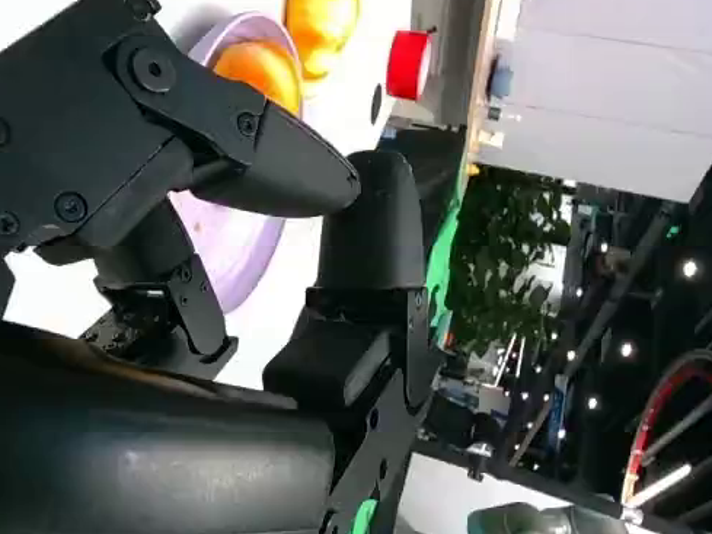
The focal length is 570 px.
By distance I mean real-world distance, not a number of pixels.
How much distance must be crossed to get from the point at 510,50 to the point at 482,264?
7.087 feet

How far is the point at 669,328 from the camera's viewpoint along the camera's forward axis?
4.640m

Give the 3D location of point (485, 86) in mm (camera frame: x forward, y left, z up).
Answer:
(2497, -554, 773)

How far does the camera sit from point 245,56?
0.350 meters

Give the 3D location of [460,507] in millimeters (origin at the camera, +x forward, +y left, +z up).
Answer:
(1796, -336, -774)

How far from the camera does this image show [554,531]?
58.57 inches

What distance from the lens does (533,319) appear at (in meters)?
4.649

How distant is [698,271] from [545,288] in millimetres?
1135

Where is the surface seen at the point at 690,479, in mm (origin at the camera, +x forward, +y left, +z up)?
(4089, -2442, -1555)

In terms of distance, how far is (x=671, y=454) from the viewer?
464.0cm

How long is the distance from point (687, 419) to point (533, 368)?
1279 mm

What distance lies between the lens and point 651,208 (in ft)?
15.332

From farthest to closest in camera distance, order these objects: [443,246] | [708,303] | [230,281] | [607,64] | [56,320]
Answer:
1. [708,303]
2. [607,64]
3. [443,246]
4. [230,281]
5. [56,320]

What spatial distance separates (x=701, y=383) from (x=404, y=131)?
13.960 feet

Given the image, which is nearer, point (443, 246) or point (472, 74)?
point (443, 246)

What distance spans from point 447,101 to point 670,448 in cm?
375.8

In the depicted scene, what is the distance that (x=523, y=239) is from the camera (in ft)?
14.463

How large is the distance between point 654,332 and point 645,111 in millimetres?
2816

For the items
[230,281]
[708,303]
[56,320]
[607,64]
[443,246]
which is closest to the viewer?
[56,320]

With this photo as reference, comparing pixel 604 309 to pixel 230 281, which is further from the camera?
pixel 604 309

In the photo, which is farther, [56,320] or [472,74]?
[472,74]

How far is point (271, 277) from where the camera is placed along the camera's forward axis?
55.2 centimetres

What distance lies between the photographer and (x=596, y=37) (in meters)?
2.383
